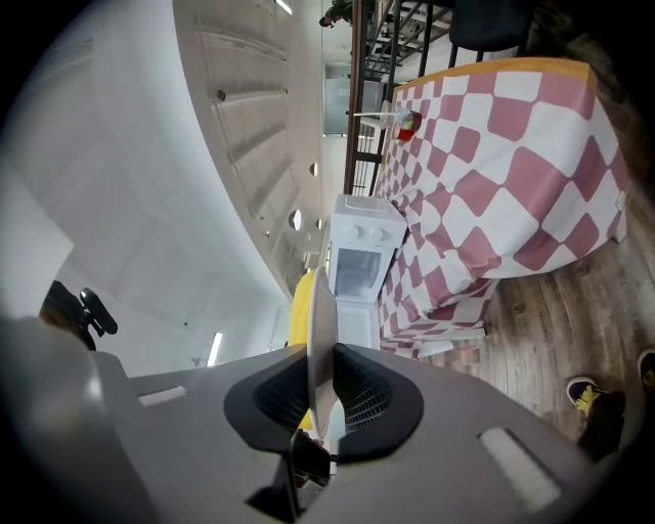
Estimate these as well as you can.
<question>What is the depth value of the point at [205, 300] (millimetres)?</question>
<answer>roughly 2554 millimetres</answer>
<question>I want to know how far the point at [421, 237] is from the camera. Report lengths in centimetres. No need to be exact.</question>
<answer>roughly 38 centimetres</answer>
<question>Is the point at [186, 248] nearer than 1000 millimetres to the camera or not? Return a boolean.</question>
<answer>false</answer>
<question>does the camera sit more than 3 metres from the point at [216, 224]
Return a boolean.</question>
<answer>false</answer>
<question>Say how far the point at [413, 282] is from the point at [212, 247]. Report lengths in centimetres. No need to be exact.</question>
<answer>roughly 271 centimetres</answer>
